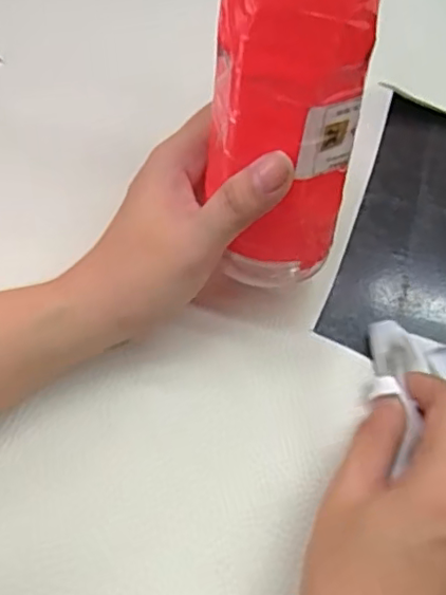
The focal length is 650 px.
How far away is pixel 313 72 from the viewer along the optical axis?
0.229 metres

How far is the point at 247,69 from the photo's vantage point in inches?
9.34

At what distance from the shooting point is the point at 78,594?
30.7cm

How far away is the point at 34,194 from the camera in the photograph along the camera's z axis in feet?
1.323

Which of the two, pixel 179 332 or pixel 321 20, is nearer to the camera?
pixel 321 20

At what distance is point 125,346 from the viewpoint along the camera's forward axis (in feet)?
1.111

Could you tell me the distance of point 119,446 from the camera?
32.4 centimetres

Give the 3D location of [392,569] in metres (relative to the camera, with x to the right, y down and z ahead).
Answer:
(0.062, 0.099, 0.250)

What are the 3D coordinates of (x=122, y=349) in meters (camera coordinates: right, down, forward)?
(-0.051, 0.026, 0.339)

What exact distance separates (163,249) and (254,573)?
15.2cm

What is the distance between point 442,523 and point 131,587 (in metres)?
0.143

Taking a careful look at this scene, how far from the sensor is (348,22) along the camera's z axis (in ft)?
0.729

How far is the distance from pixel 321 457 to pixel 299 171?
142 mm

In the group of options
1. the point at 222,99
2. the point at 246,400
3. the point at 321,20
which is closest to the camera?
the point at 321,20

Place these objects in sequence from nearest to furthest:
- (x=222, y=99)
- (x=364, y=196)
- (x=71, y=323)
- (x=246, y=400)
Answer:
(x=222, y=99)
(x=71, y=323)
(x=246, y=400)
(x=364, y=196)

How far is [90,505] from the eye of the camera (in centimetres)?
31.9

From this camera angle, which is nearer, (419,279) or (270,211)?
(270,211)

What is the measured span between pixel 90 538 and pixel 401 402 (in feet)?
0.512

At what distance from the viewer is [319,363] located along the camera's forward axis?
333 millimetres

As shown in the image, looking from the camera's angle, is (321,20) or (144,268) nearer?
(321,20)

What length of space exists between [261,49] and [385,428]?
0.175m

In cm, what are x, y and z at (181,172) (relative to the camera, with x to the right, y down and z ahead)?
(-1.9, -5.8, 30.0)
